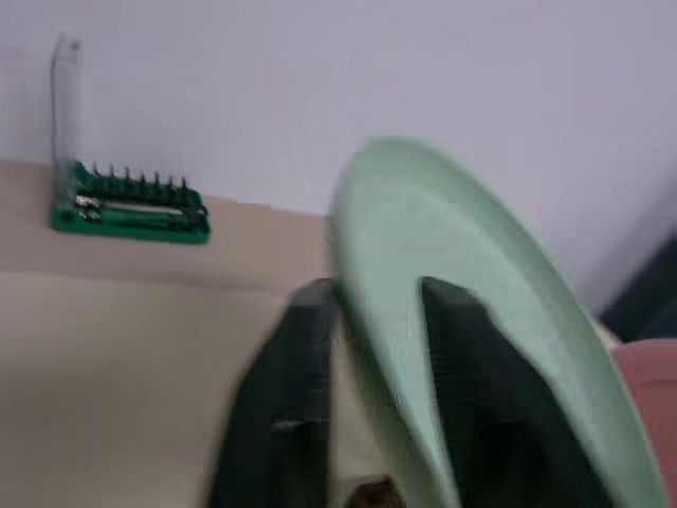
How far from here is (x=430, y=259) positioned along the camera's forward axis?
0.610ft

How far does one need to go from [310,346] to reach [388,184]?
0.112 m

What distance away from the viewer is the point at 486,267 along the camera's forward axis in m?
0.221

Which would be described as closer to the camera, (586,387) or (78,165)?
(586,387)

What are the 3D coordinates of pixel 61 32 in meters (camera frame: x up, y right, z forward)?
(0.230, -0.285, 0.419)

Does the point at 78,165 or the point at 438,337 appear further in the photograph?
the point at 78,165

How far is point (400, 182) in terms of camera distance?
0.179 m

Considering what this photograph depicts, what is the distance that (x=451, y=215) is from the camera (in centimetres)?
21.2

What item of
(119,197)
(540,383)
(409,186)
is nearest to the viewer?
(540,383)

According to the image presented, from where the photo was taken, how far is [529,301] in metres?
0.232

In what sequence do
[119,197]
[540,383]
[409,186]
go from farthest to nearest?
[119,197]
[409,186]
[540,383]

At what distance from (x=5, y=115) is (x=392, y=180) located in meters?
0.485

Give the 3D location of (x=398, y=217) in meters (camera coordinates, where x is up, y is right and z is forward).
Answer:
(0.016, 0.024, 0.172)

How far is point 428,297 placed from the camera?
9.2cm

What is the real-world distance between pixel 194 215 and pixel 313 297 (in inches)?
17.76

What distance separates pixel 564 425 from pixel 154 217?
481 mm

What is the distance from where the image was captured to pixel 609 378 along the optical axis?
217 mm

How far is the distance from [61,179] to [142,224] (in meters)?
0.103

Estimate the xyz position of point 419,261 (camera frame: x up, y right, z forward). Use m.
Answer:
(-0.003, 0.034, 0.179)

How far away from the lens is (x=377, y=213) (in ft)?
0.517

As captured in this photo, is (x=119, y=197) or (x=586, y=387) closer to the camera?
(x=586, y=387)

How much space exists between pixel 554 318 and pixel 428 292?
17.8cm

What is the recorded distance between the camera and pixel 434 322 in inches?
3.44
